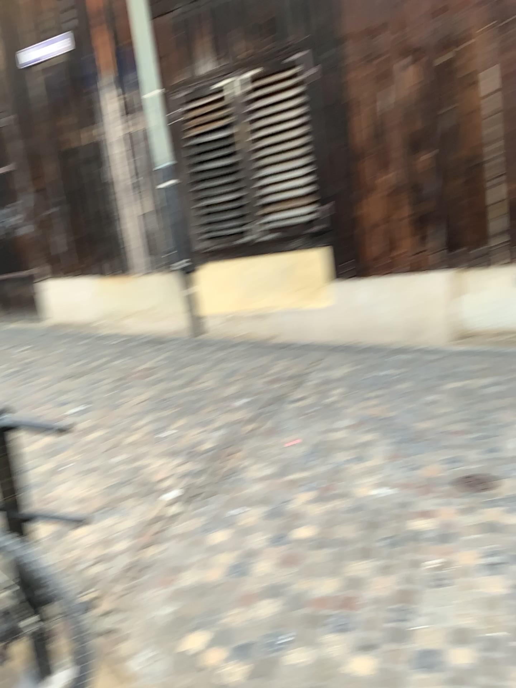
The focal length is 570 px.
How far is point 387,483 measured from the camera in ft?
10.1

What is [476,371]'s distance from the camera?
471 centimetres

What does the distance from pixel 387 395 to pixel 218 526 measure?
80.1 inches

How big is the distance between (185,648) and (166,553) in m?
0.62

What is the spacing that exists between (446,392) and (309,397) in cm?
105

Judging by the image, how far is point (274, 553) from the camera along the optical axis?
8.52ft

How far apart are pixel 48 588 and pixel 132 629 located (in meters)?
0.71

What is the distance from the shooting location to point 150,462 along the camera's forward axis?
12.0 ft

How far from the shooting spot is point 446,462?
3.23 m

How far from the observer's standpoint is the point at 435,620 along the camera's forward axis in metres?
2.06

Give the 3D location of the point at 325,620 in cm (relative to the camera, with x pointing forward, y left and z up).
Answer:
(214, -25, -104)

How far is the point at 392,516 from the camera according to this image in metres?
2.77

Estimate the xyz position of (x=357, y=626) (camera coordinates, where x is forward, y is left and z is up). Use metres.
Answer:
(2.09, -0.36, -1.03)

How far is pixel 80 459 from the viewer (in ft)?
12.2

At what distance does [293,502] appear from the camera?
9.92 feet

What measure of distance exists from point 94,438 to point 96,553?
146cm

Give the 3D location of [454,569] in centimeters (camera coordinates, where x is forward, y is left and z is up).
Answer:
(232, -79, -92)
